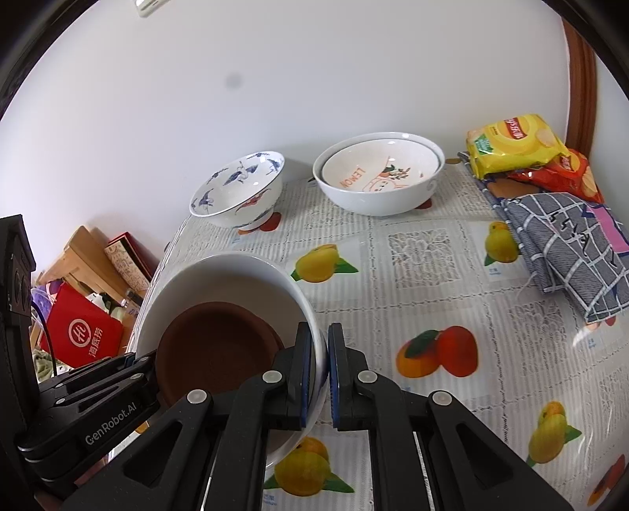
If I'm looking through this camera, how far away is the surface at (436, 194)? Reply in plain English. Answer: I'd say 34 cm.
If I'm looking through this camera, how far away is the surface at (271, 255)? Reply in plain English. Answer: I'd say 35 cm.
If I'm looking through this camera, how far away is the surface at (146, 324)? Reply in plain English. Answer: I'd say 12 cm.
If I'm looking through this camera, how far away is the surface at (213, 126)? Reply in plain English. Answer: I'd say 39 cm.
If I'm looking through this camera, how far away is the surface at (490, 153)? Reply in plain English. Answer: I'd say 28 cm.
